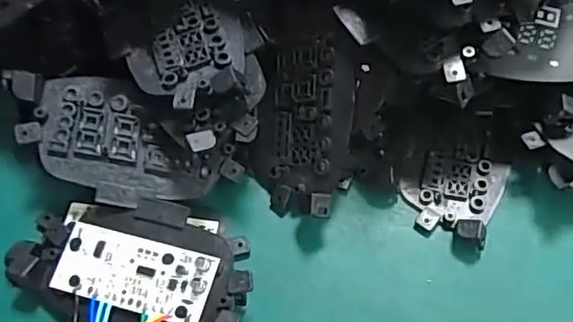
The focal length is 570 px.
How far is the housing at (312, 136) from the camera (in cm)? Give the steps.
Endpoints: (330, 33), (297, 215)
True size: about 9.9 cm
Size in pixels = sqrt((330 - 297)^2 + (215 - 33)^2) = 185 px
Distance = focal length * true size / size in pixels = 570 * 9.9 / 185 = 30.5 cm
